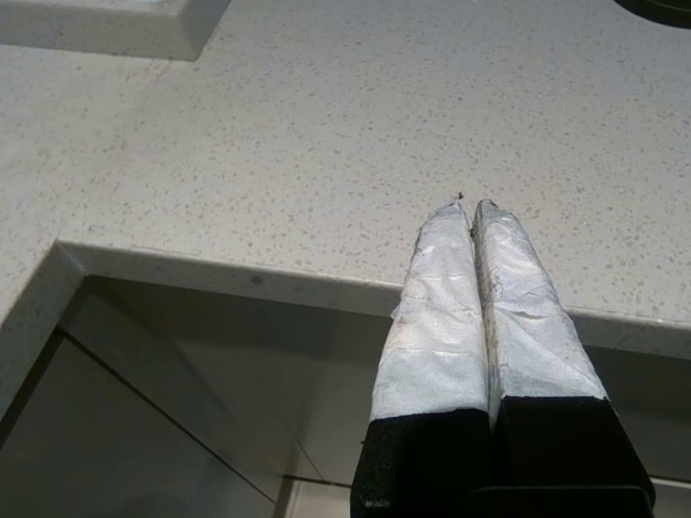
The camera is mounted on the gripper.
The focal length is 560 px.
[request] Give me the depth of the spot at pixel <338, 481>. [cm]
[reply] 99.5 centimeters
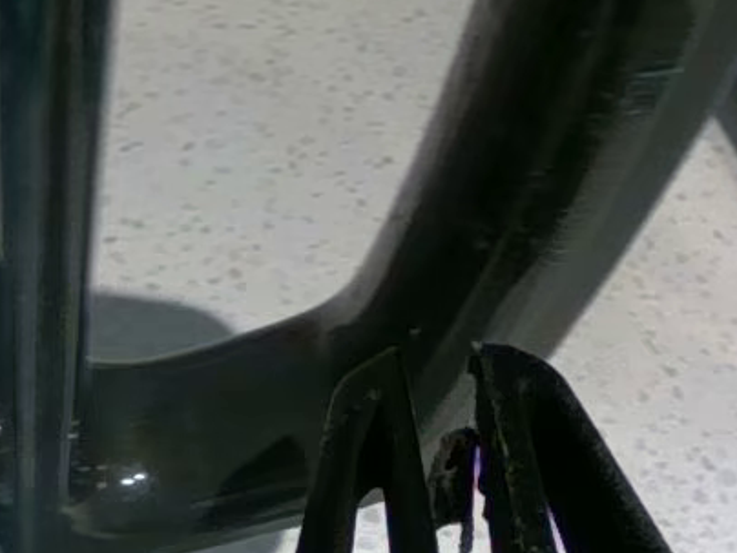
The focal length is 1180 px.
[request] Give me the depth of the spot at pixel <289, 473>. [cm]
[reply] 15.9 centimeters
